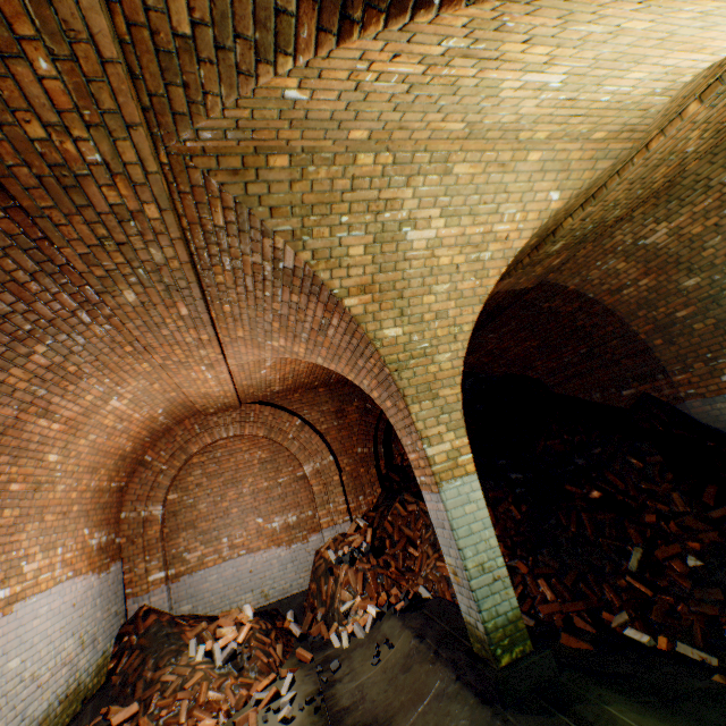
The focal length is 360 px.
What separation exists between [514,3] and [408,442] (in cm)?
354

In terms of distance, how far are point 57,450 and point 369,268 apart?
468cm

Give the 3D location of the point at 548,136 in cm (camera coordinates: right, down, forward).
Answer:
(151, -184, 295)

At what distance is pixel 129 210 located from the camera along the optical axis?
2.42 meters

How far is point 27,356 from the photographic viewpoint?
3404 millimetres

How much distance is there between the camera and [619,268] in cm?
555

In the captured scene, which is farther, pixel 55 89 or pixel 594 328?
pixel 594 328

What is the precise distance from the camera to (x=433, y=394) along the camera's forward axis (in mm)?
3895

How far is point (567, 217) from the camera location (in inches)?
170

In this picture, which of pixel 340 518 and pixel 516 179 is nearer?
pixel 516 179

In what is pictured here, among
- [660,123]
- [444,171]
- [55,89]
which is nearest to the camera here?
[55,89]

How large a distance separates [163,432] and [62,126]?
701 cm

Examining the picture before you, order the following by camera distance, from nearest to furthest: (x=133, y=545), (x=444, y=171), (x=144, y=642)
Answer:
1. (x=444, y=171)
2. (x=144, y=642)
3. (x=133, y=545)

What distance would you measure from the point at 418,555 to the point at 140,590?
5351 mm

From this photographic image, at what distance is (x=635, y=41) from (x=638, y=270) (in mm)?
4707

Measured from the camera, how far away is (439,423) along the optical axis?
3861 mm

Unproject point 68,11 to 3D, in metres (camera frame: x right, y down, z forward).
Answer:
(-1.18, -1.40, 1.45)

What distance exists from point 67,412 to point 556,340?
827 centimetres

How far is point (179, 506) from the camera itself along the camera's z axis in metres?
7.91

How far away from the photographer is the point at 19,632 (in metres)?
4.11

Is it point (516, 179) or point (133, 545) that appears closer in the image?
point (516, 179)

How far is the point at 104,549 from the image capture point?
6406 mm

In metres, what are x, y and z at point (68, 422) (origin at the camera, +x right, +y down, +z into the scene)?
(-3.74, 0.76, 4.61)
